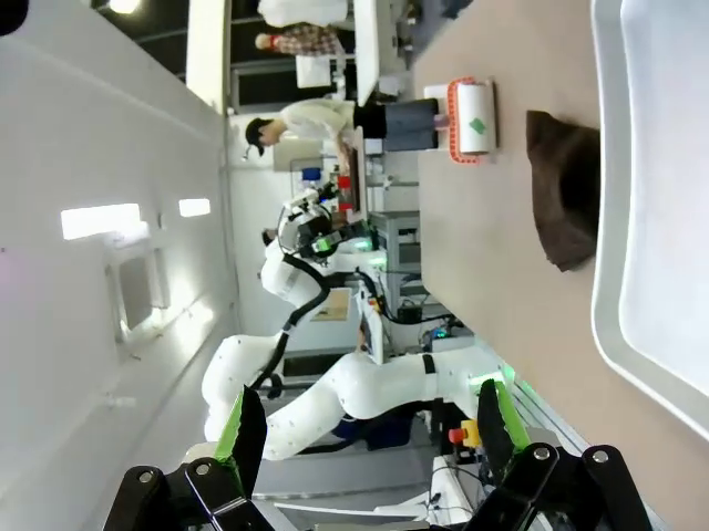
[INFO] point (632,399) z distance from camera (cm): 30
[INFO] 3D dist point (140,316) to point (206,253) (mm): 1935
